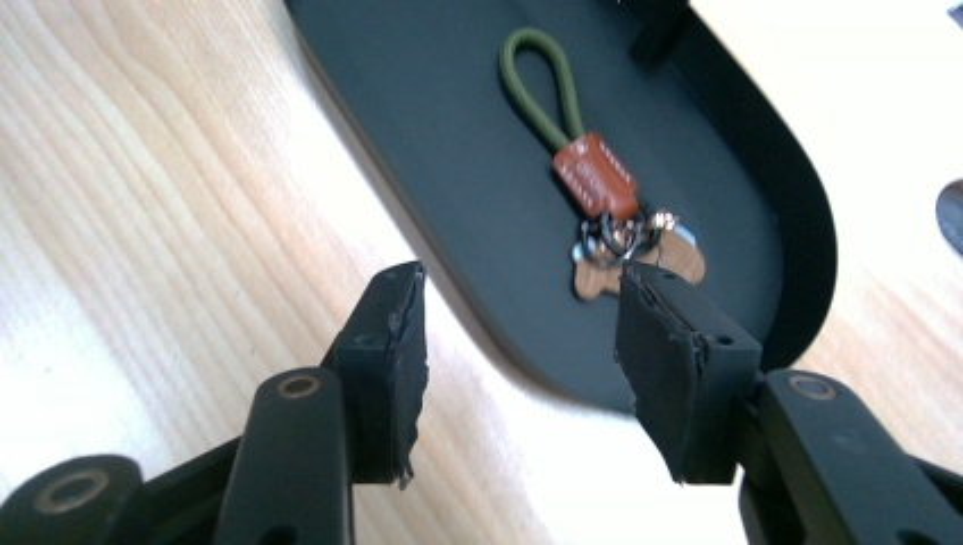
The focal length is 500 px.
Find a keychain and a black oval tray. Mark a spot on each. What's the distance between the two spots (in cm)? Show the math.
Keychain: at (627, 232), depth ≈ 21.8 cm
Black oval tray: at (684, 116), depth ≈ 23.8 cm
Offset in the image plane ≈ 6.7 cm
Depth offset = 23.8 - 21.8 = 2.0 cm
Distance = √(offset in the image plane² + depth offset²) = √(6.7² + 2.0²) = 7.0 cm
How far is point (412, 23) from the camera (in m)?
0.235
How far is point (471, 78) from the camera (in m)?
0.232
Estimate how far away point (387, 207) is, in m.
0.213
